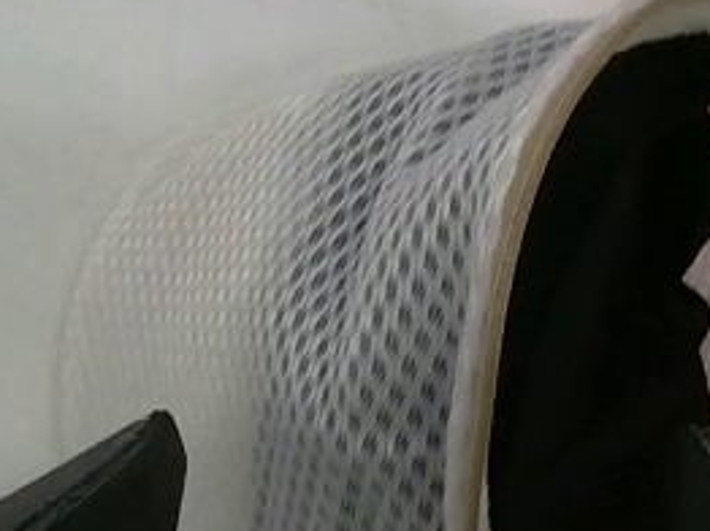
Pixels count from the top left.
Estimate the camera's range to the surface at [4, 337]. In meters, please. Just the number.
0.274

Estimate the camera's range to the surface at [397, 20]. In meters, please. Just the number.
0.354

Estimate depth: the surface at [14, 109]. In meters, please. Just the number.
0.283

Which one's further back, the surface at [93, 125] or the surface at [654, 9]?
surface at [93, 125]

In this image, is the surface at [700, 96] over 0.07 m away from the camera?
yes

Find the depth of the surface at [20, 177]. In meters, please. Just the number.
0.282

